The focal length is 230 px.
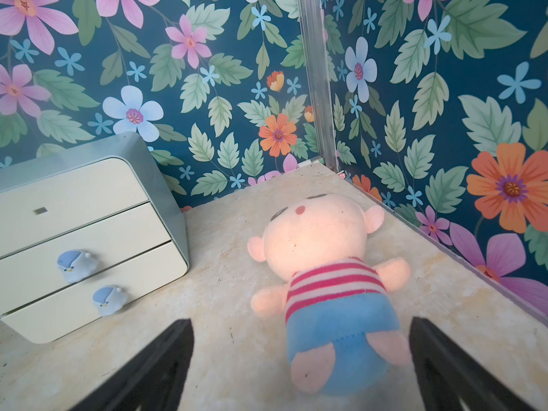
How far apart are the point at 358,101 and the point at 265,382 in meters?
0.389

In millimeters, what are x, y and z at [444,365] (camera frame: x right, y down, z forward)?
(55, 48, 70)

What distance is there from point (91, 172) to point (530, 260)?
43.2 cm

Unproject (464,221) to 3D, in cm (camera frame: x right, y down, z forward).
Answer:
(23.8, 1.9, 26.8)

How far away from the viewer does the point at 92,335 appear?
0.285 meters

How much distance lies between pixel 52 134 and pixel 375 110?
505mm

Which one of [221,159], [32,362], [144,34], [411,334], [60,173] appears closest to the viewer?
[411,334]

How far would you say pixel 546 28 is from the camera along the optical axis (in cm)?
15.4

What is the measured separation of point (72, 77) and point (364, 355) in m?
0.490

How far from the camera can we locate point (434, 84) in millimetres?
248

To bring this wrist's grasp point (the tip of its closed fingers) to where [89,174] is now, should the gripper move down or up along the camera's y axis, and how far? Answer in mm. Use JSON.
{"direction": "up", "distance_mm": 76}

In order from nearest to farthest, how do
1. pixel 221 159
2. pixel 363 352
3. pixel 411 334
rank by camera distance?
pixel 411 334
pixel 363 352
pixel 221 159

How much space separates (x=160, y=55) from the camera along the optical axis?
14.68 inches

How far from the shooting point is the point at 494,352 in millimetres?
166

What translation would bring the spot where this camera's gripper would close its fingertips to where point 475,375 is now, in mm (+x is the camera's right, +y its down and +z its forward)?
(49, -4, -34)

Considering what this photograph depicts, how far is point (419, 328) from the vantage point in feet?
0.281

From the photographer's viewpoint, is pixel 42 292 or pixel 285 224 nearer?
pixel 285 224

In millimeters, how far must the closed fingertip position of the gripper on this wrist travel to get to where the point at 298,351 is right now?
65

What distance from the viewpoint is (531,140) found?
0.602 feet

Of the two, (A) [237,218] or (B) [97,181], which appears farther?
(A) [237,218]

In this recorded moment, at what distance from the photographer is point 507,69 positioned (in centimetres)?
18.3

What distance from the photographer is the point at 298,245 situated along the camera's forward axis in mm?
205

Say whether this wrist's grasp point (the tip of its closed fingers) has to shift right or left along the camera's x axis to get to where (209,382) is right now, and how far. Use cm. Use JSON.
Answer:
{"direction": "left", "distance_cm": 6.4}

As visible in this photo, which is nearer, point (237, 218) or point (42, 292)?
point (42, 292)

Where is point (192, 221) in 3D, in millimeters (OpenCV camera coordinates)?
(-156, 28, 466)

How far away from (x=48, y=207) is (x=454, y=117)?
0.412m

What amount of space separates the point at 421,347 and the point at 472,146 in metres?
0.244
